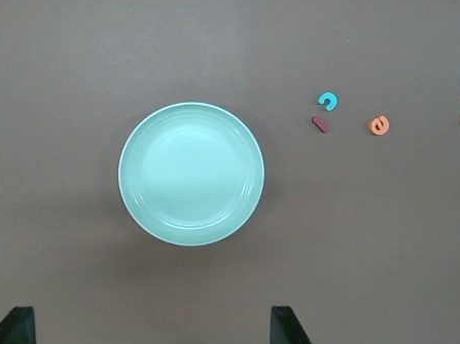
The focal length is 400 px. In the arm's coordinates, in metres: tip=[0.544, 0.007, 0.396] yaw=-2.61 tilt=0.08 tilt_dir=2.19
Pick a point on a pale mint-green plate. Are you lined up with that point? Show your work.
Pale mint-green plate: at (190, 164)
Spot straight below the gripper: (169, 161)
Gap right in the image ≈ 0.029 m
Gap up in the image ≈ -0.006 m
Image right, in the arm's axes = (cos(yaw), sin(yaw)) = (cos(-2.61), sin(-2.61)) = (-0.862, -0.507)
Image up, in the arm's axes = (-sin(yaw), cos(yaw)) = (0.507, -0.862)
Move = gap right × image right + gap up × image up = 0.029 × (-0.862, -0.507) + (-0.006) × (0.507, -0.862) = (-0.028, -0.010) m
Target = tip + move = (0.544, 0.007) + (-0.028, -0.010) = (0.516, -0.003) m
Length of the move = √((-0.028)² + (-0.010)²) = 0.030 m
Lined up (within 0.02 m)? 0.030 ≥ 0.02, so no
